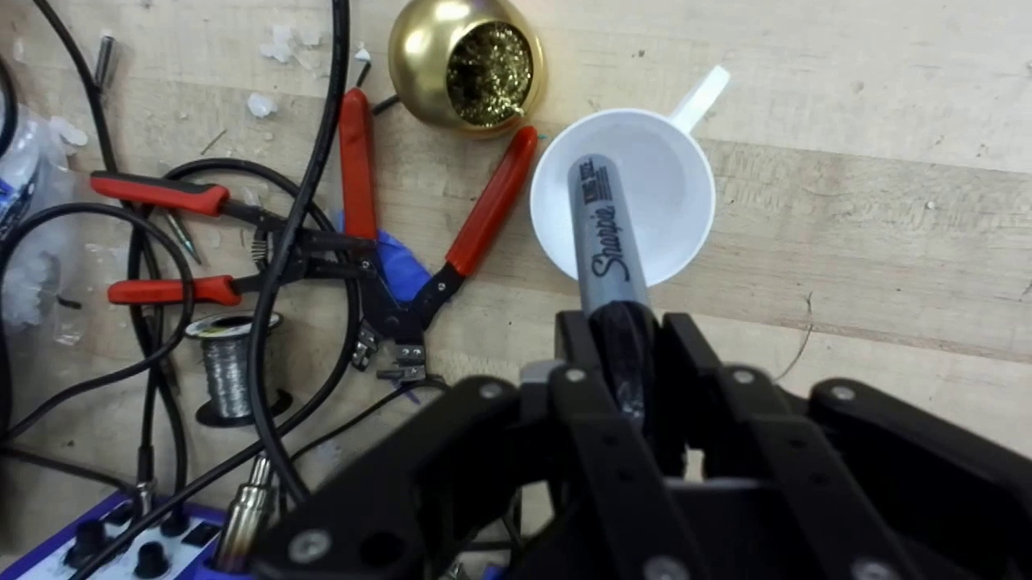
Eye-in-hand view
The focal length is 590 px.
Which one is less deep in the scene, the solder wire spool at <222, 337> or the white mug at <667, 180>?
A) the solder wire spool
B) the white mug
B)
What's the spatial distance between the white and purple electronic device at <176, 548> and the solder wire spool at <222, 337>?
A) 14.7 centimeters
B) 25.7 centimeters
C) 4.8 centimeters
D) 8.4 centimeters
A)
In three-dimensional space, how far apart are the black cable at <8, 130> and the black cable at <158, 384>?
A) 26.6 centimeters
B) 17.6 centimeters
B)
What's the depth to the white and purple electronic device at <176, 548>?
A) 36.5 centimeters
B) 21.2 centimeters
A)
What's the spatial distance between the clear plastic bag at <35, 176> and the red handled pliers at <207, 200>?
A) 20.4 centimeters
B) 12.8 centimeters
B)
